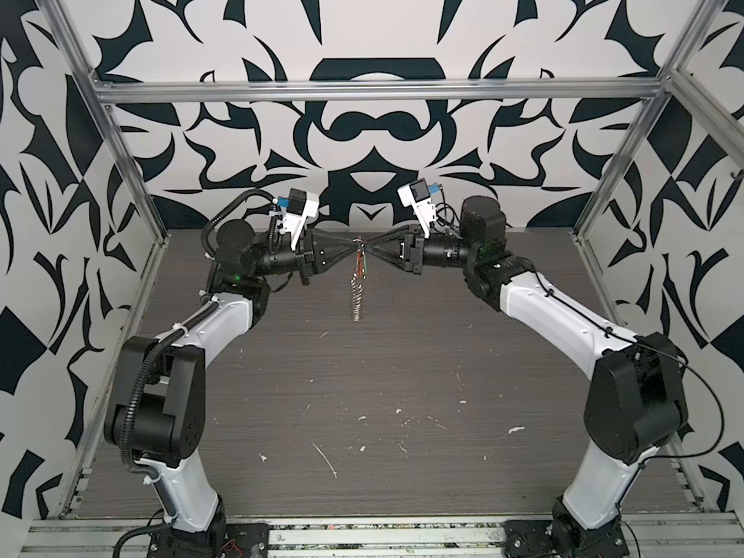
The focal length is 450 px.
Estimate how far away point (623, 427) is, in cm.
48.4
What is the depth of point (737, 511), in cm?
78.7
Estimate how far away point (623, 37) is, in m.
0.905
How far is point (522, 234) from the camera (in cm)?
126.6
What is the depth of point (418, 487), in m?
0.825
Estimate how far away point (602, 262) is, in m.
1.209
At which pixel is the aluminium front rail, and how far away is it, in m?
(53, 549), 0.766 m
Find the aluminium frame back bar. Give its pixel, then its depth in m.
(98, 85), 0.938 m
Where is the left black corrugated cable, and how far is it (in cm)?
(163, 527), 63.8 cm
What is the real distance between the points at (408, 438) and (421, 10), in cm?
83.0
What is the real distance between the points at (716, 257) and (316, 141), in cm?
85.1
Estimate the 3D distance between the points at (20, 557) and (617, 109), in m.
1.466
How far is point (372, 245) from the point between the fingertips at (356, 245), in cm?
2.6
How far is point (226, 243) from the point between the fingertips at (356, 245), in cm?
21.7
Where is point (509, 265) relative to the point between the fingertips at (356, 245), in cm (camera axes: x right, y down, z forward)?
22.9, 3.6, -8.7
